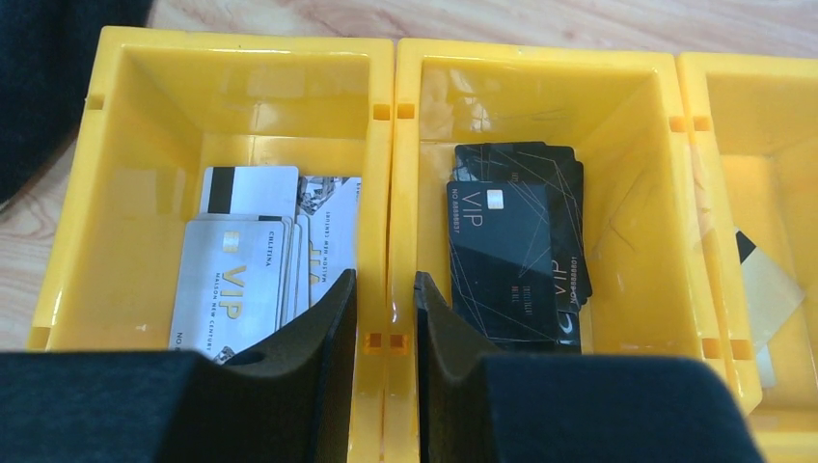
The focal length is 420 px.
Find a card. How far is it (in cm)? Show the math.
Pixel: (504, 301)
Opposite edges: (450, 269), (551, 263)
Apparent size = √((551 − 450)² + (269 − 263)²) = 101 px
Physical size ≈ 4.9 cm
Distance from the camera = focal length × physical size / apparent size = 420 × 4.9 / 101 = 20.4 cm
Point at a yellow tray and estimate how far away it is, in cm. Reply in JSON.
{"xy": [205, 100], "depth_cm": 19.8}
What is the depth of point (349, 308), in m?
0.116
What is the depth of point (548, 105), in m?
0.195
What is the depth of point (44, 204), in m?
0.227
